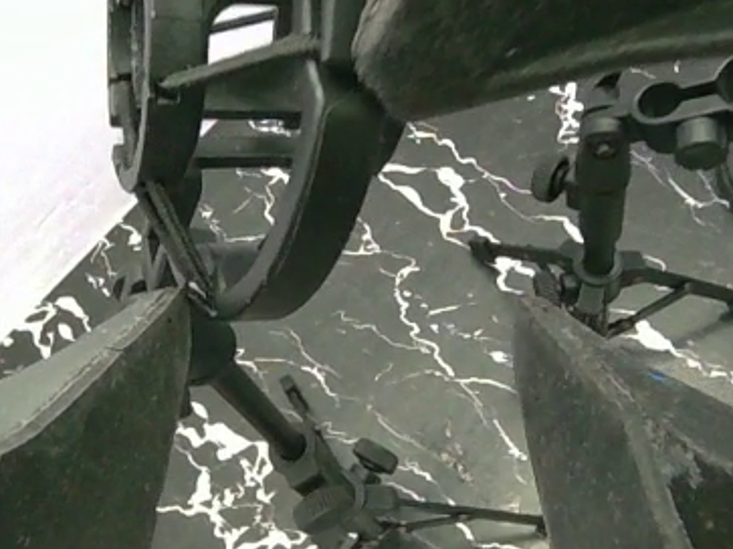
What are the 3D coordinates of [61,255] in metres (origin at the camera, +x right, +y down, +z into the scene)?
(-0.213, -0.014, 0.550)

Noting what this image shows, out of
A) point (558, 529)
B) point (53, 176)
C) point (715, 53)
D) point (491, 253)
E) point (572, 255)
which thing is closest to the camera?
point (715, 53)

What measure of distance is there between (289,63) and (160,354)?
0.173 ft

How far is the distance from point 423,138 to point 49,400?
477 millimetres

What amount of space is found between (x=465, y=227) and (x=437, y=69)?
42.9 cm

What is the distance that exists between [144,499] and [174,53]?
6.8 cm

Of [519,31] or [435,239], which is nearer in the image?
[519,31]

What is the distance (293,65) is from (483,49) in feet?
0.12

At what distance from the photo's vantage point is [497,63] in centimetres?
8.3

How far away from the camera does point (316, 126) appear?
10.2 centimetres

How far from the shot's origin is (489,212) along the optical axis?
510mm

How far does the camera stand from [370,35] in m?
0.08

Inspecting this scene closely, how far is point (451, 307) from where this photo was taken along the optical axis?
48.4 cm

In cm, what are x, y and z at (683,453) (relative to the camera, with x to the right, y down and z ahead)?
(3.0, 1.7, 7.7)

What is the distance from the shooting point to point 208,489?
18.16 inches

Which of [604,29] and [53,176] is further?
[53,176]

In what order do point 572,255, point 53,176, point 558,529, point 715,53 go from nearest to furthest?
point 715,53 < point 558,529 < point 572,255 < point 53,176

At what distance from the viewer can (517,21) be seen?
0.260ft

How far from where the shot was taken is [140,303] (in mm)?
135

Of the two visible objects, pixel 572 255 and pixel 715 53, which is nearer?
pixel 715 53

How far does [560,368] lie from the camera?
11.4 cm

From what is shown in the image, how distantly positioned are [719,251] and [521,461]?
0.17 meters

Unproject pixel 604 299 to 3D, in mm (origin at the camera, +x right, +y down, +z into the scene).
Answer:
(113, 12, 377)
